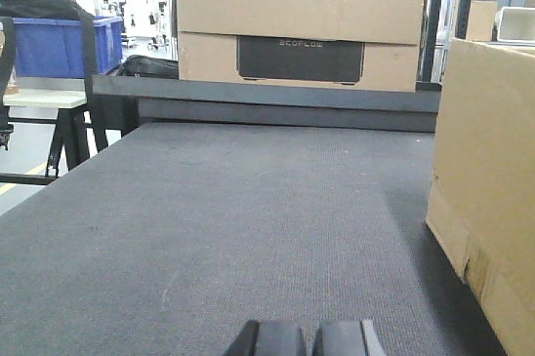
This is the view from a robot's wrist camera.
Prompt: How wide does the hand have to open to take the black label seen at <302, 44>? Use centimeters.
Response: 7.2 cm

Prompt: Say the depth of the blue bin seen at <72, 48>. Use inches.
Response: 52.0 in

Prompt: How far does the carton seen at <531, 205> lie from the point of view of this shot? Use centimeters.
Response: 29.5 cm

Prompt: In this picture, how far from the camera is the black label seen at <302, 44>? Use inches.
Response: 35.9 in

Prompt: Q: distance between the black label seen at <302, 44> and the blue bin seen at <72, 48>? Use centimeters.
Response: 75.6 cm

